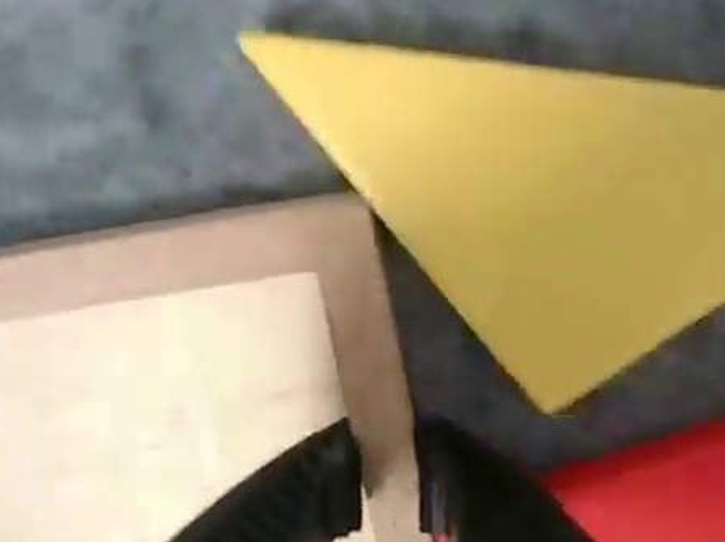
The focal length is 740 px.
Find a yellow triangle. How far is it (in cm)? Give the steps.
Position in the image: (582, 210)
Edge pixels: (553, 408), (595, 76)
Apparent size = √((595 - 553)² + (408 - 76)²) = 335 px
Physical size ≈ 4.4 cm
Distance from the camera = focal length · physical size / apparent size = 740 · 4.4 / 335 = 9.7 cm
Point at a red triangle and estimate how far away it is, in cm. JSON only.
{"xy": [688, 507], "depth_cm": 11.8}
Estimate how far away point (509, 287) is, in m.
0.10
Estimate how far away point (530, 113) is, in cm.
9.4
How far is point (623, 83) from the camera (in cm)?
9.2
